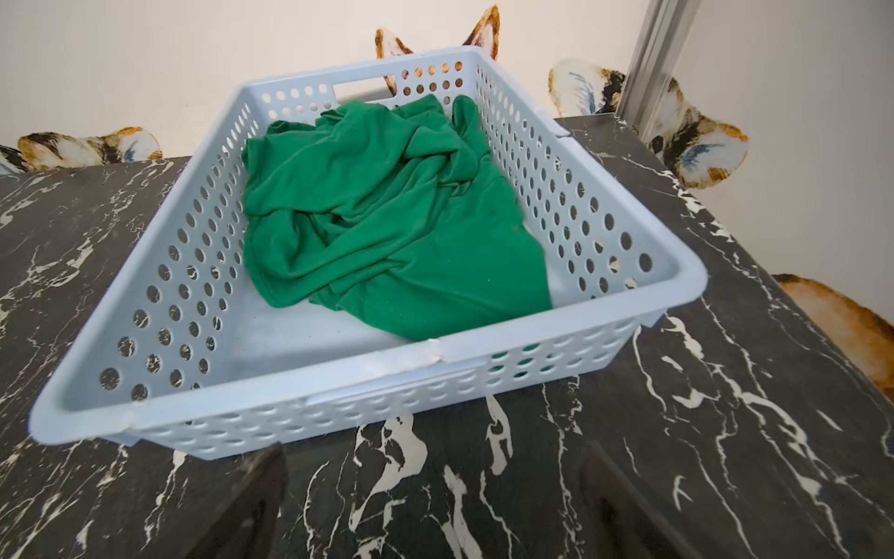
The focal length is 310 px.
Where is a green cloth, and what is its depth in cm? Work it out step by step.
Position in the image: (386, 229)
Opposite edges: (245, 255), (512, 191)
Size in pixels = √((512 - 245)² + (255 - 191)²) = 275 px
Physical size ≈ 22.7 cm
Distance = focal length · physical size / size in pixels = 310 · 22.7 / 275 = 25.6 cm
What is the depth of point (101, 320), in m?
0.134
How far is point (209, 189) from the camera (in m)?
0.226
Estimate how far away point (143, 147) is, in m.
0.441
